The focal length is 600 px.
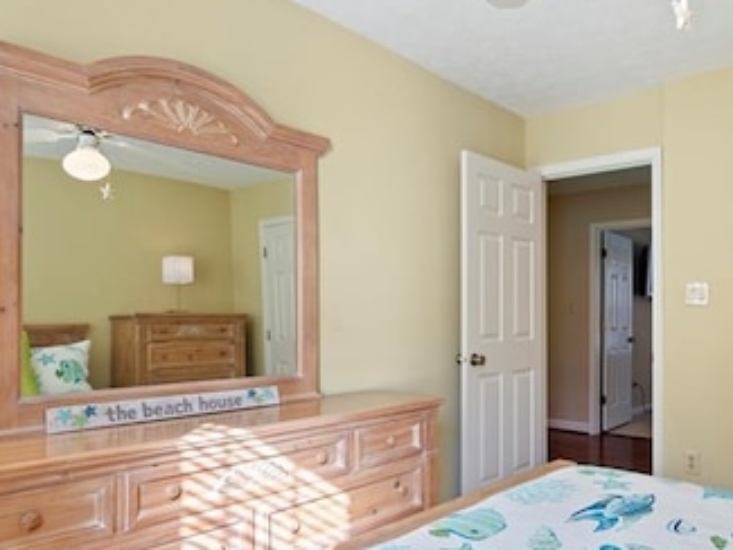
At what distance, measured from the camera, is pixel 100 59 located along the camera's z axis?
7.22 feet

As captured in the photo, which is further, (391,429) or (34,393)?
(391,429)

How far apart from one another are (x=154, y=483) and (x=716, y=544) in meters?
1.47

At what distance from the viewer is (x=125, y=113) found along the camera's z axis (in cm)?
224

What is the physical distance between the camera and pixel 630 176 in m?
5.08

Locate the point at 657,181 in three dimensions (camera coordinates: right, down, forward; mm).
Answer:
(1682, -543, 3217)

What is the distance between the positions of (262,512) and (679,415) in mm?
2327

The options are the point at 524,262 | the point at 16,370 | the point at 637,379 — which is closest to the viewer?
the point at 16,370

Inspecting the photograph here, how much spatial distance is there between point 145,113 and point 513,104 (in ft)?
7.43

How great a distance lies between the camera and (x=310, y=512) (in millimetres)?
2111

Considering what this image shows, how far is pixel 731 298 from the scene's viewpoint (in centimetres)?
288

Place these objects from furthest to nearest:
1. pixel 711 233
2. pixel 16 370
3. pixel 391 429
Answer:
pixel 711 233 → pixel 391 429 → pixel 16 370

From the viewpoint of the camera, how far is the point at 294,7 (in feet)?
8.96

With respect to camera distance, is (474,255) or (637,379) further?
(637,379)

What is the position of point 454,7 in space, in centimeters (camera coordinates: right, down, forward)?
(40, -114, 261)

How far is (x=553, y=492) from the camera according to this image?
157 centimetres

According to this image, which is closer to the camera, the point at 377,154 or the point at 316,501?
the point at 316,501

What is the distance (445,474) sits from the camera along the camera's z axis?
3.27 m

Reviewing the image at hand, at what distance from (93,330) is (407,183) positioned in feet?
5.42

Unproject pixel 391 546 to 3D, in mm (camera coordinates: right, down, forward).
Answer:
(61, 581, 1261)

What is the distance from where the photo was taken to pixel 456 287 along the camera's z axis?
3433mm

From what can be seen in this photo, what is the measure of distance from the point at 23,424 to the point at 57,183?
74 centimetres

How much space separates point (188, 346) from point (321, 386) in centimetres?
63
